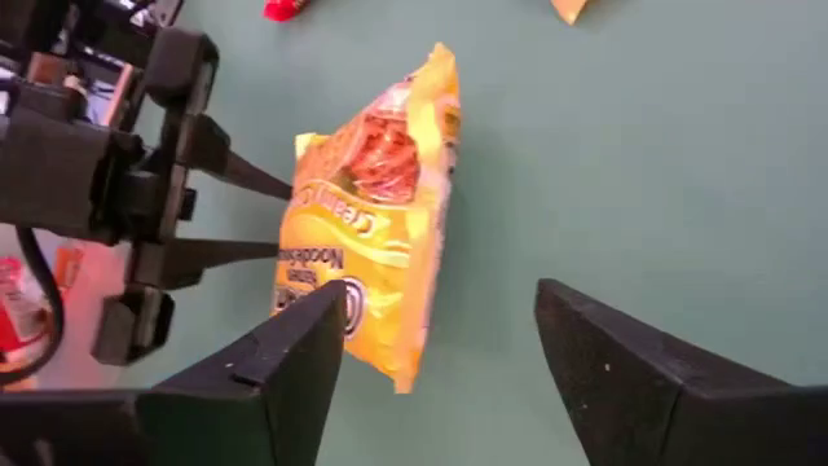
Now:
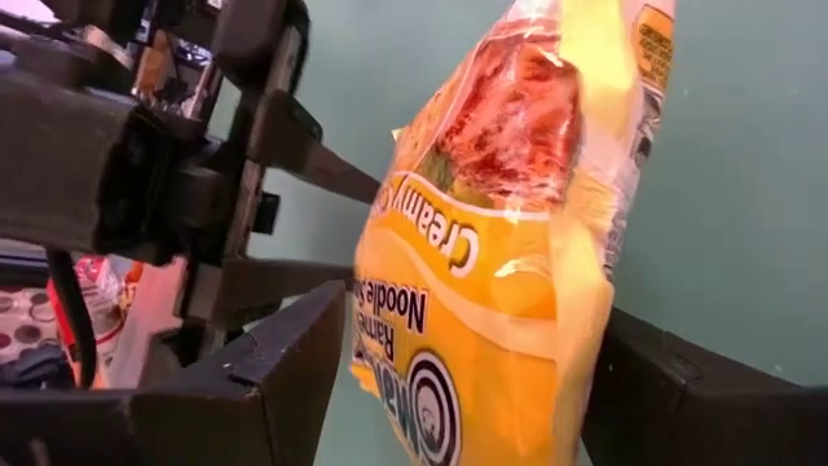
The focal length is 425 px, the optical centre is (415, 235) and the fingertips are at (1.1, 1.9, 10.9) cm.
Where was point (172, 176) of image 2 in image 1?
[119, 177]
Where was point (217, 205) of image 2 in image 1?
[157, 198]
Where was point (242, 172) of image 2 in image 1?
[171, 173]
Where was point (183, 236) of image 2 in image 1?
[130, 222]
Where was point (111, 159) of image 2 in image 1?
[96, 170]
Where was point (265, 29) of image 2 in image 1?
[190, 69]
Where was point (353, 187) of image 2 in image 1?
[262, 185]
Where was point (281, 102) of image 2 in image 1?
[203, 122]
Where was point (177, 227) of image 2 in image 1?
[126, 215]
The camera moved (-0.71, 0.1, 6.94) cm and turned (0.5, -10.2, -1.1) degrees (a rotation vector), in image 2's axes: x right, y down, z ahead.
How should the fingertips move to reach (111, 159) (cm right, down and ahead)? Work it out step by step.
Same point in image 1: (96, 170)
Lens distortion: small
Without the rotation = (96, 170) rotated by (-0.5, 10.2, 1.1) degrees = (203, 176)
Parallax in x = 203 - 111 = 92 px
Pixels from centre = 203 - 415 = -212 px
Depth = (focal length · move right - pixels from centre · move ahead) / parallax = (425 · (-0.71) - (-212) · 6.94) / 92 = (-301.75 - (-1471.28)) / 92 = 1169.53 / 92 = 12.7 cm
Right of the camera = (x - centre x) · depth / focal length = (111 - 415) · 12.7 / 425 = -9.1 cm
Down from the camera = (y - centre y) · depth / focal length = (159 - 235) · 12.7 / 425 = -2.3 cm
From the fingertips = (right, down, depth) - fingertips = (-9.1, -2.3, 12.7) - (1.1, 1.9, 10.9) = (-10.2, -4.2, 1.8) cm
Between the fingers? no
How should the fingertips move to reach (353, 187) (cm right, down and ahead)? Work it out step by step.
Same point in image 1: (262, 185)
Lens distortion: small
Without the rotation = (262, 185) rotated by (-0.5, 10.2, 1.1) degrees = (344, 189)
Parallax in x = 344 - 353 = -9 px, too small to triangulate
Estimated depth ≈ 18.5 cm
Right of the camera = (x - centre x) · depth / focal length = (353 - 415) · 18.5 / 425 = -2.7 cm
Down from the camera = (y - centre y) · depth / focal length = (187 - 235) · 18.5 / 425 = -2.1 cm
From the fingertips = (right, down, depth) - fingertips = (-2.7, -2.1, 18.5) - (1.1, 1.9, 10.9) = (-3.8, -4.0, 7.6) cm
Between the fingers? no
